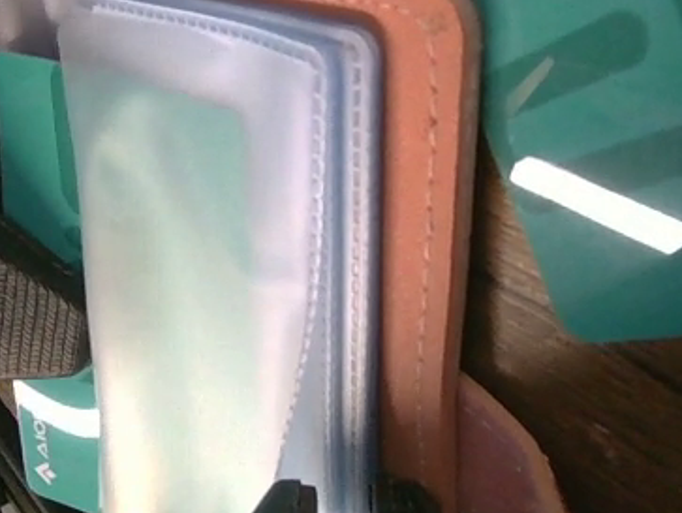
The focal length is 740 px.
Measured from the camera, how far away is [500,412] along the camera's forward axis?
0.078 metres

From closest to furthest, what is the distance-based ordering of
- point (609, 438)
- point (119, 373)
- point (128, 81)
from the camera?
point (609, 438) → point (128, 81) → point (119, 373)

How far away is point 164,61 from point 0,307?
56 millimetres

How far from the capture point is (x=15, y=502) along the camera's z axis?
1.172 feet

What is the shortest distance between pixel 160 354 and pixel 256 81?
5.0cm

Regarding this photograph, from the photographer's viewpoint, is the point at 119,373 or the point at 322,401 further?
the point at 119,373

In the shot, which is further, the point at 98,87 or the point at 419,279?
the point at 98,87

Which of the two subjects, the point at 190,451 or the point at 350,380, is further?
the point at 190,451

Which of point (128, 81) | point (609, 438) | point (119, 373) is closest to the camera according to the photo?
point (609, 438)

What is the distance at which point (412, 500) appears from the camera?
8.4 cm

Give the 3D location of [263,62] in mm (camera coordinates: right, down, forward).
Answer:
(-8, -20, 75)

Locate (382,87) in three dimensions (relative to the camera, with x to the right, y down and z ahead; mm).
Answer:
(4, -16, 70)

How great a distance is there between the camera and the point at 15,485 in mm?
342

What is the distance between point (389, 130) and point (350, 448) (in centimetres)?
3.8

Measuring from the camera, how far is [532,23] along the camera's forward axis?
0.201 ft

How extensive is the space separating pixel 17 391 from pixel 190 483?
1.71 inches

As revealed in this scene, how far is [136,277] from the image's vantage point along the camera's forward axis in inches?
4.22

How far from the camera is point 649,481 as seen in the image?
7.0 cm

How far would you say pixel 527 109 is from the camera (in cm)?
6.5

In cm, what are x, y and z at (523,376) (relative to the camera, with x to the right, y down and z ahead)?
(1.9, 1.3, 7.7)

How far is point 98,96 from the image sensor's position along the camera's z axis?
10.0cm

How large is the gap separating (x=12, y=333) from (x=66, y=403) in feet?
0.059

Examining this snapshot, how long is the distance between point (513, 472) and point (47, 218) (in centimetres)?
8.4
